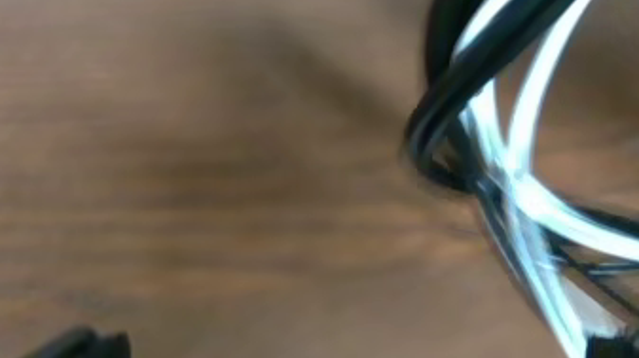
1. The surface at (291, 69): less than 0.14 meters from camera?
No
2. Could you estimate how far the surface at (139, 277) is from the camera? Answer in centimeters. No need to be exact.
27 centimeters
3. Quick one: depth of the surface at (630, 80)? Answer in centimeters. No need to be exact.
37 centimeters
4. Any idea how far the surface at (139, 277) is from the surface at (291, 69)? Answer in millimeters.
130 millimeters
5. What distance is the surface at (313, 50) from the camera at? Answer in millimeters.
334 millimeters
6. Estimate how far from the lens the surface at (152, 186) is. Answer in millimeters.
289 millimeters
